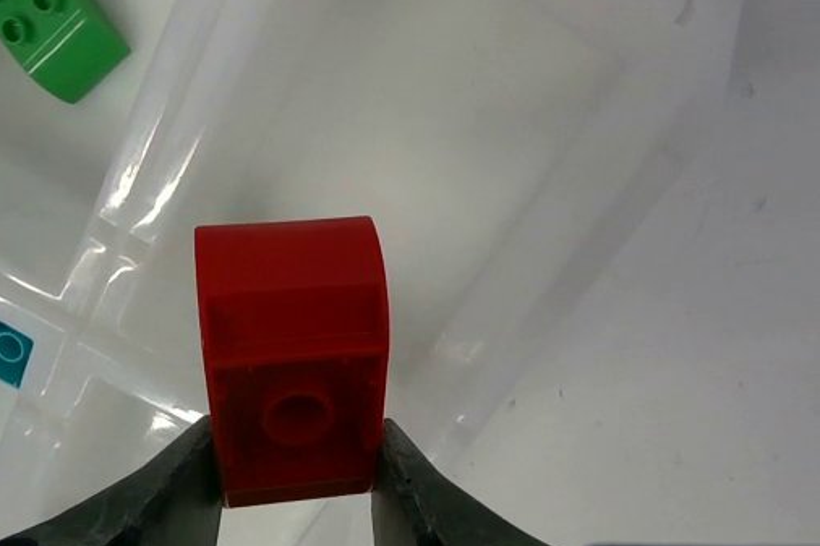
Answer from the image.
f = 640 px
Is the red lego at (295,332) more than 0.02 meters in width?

yes

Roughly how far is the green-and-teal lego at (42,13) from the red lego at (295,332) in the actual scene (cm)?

18.0 centimeters

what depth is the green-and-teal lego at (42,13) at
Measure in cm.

21.5 centimeters

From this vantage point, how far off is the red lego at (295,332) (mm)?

107 millimeters

